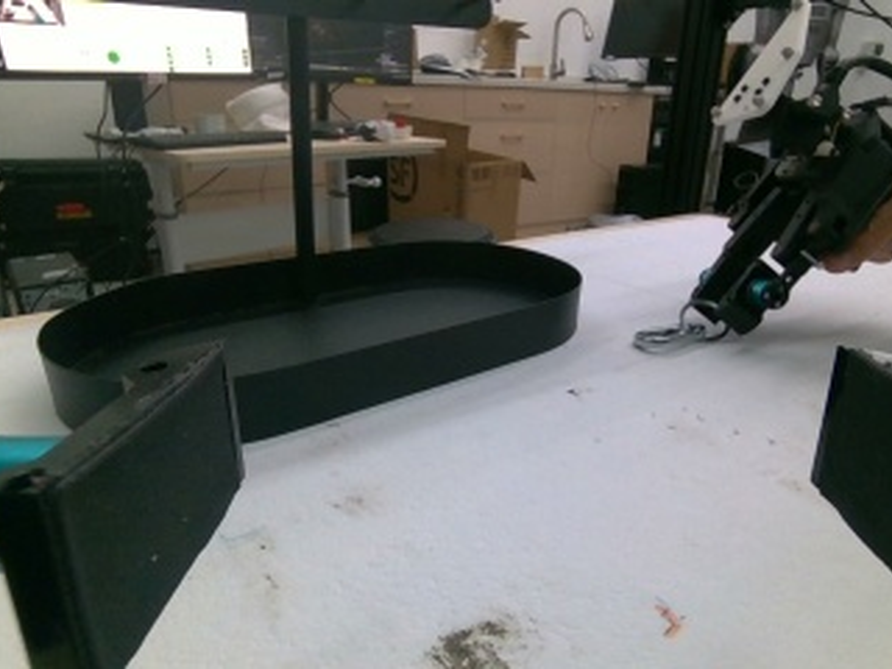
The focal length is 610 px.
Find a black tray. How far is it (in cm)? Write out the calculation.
Position in the image: (433, 347)
Endpoints: (48, 381), (578, 307)
Span in pixels = √((578 − 48)² + (381 − 307)²) = 535 px
Actual span ≈ 25.9 cm
Depth = focal length × actual span / span in pixels = 610 × 25.9 / 535 = 29.5 cm
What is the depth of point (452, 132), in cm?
230.3
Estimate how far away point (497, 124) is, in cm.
295.0
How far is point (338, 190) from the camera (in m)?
1.96
